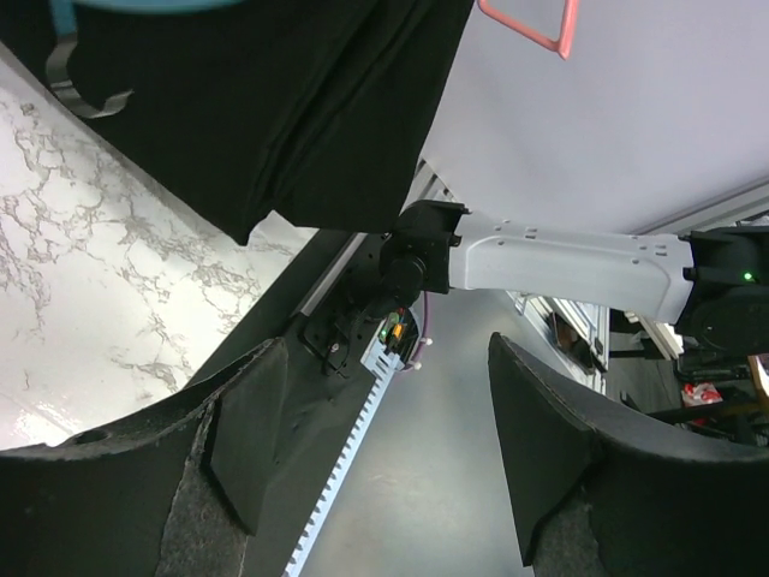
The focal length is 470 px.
Would the hand remain short of the black cloth seen at <292, 107> following a 3 in forward move along its axis? Return JSON. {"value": true}
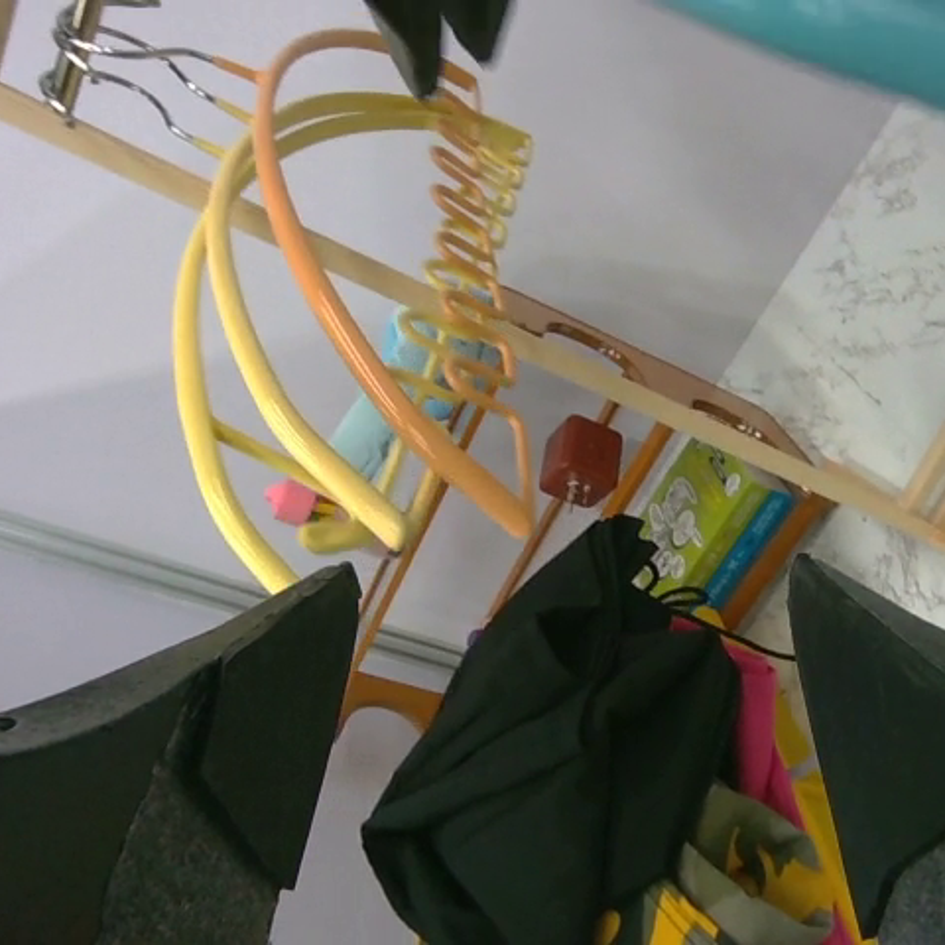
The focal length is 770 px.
Would the hand remain short of the black cloth seen at <552, 792> following a 4 in forward move along its axis? Return JSON. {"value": false}
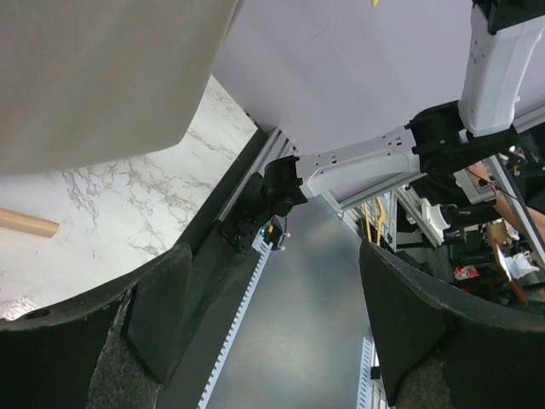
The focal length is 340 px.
Would the hand remain short of the grey cloth seen at <105, 78> following a 20 in forward move along its axis? Return JSON. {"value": false}
